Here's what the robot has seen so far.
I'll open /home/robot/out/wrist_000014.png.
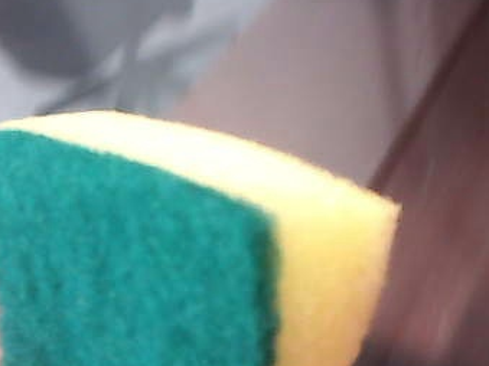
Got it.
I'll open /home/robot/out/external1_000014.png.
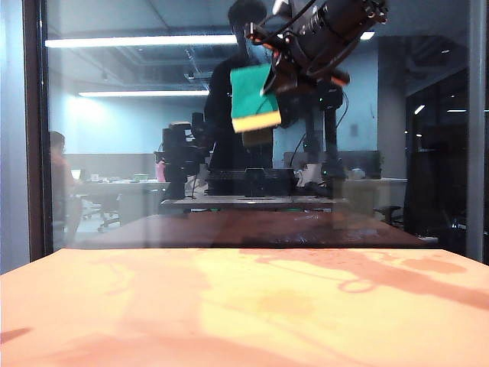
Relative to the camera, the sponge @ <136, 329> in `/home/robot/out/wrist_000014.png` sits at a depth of 97 millimeters.
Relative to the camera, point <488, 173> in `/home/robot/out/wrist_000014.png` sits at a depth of 492 millimeters.
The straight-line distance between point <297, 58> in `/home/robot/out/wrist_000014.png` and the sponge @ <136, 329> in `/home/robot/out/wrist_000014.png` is 594 millimeters.
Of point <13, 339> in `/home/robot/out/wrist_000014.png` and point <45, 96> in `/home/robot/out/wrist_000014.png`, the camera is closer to point <13, 339> in `/home/robot/out/wrist_000014.png`.
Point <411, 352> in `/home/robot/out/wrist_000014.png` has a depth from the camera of 408 millimeters.
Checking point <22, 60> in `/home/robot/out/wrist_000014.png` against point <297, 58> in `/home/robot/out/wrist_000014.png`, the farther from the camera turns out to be point <297, 58> in `/home/robot/out/wrist_000014.png`.
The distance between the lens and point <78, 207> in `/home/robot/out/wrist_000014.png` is 100 millimeters.
